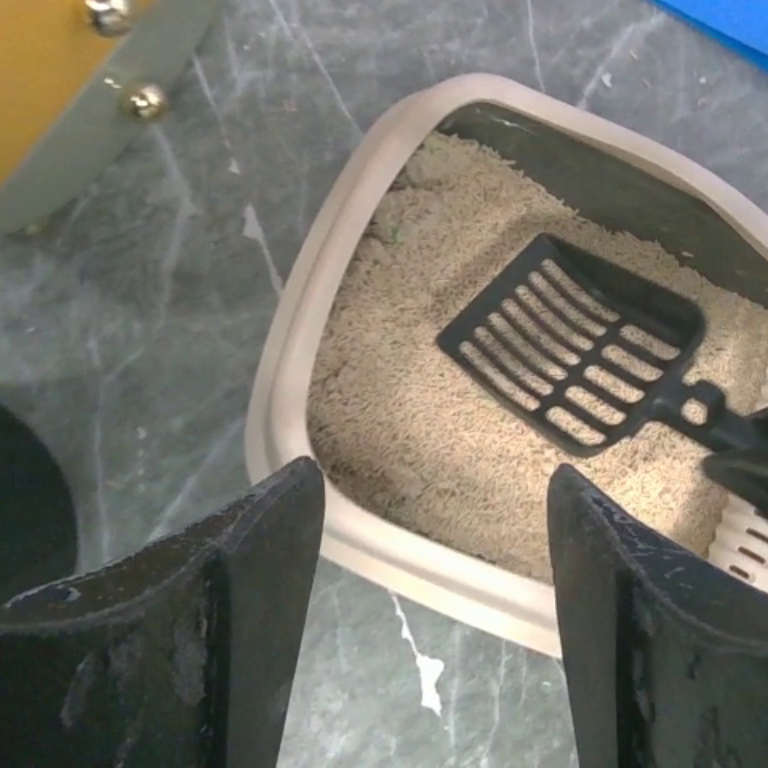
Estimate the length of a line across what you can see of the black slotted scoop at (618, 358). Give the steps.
Real size ≈ 9.9 cm
Opposite edges: (555, 444), (668, 291)
Size in pixels = √((668 - 555)² + (444 - 291)²) = 190 px
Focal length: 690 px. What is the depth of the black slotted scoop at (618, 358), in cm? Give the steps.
Depth = focal length · real size / size in pixels = 690 · 9.9 / 190 = 36.0 cm
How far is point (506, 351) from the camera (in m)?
0.374
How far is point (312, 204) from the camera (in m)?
0.423
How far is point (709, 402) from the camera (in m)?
0.302
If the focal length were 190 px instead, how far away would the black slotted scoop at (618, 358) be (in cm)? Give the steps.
Depth = focal length · real size / size in pixels = 190 · 9.9 / 190 = 9.9 cm
